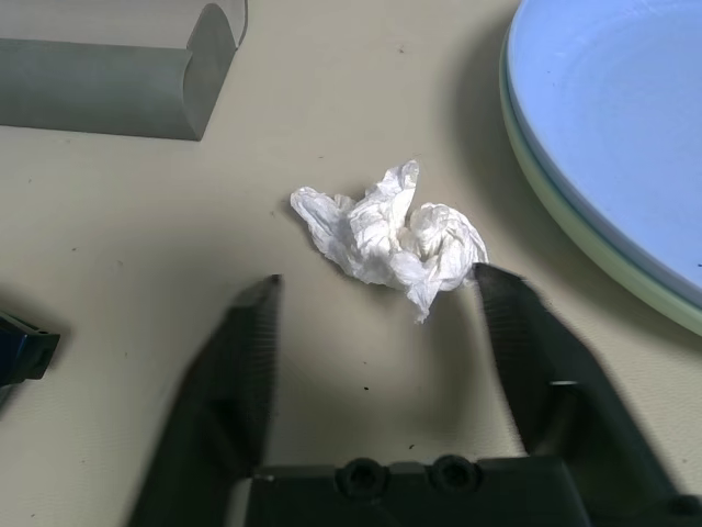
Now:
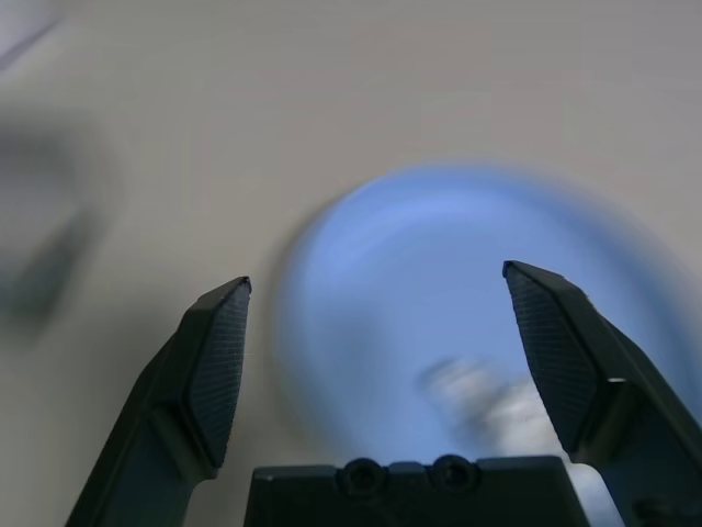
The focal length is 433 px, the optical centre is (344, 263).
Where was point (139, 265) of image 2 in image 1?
[313, 63]
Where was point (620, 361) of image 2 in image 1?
on the gripper
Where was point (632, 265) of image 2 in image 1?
out of view
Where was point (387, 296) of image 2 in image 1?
[634, 91]
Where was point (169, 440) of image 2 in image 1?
on the gripper
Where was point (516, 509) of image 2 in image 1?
on the gripper
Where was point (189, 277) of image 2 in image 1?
[372, 75]
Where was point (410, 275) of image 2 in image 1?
[665, 65]
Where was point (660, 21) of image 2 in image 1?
out of view
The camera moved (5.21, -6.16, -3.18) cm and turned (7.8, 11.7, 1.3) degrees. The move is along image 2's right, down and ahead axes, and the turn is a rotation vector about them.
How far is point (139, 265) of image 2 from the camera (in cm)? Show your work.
Same point in image 1: (313, 63)
Lens distortion: small
Without the rotation = (313, 63) rotated by (-7.8, -11.7, -1.3) degrees = (222, 127)
Shift in y = 127 - 265 = -138 px
Pixels from centre = 127 - 263 = -136 px
Depth = (focal length * move down - pixels from centre * move ahead) / shift = (433 * (-6.16) - (-136) * (-3.18)) / (-138) = (-2667.28 - 432.48) / (-138) = -3099.76 / (-138) = 22.5 cm
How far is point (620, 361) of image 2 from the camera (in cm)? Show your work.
Same point in image 1: it moves with the camera, so can't triangulate
Estimated depth ≈ 7.5 cm
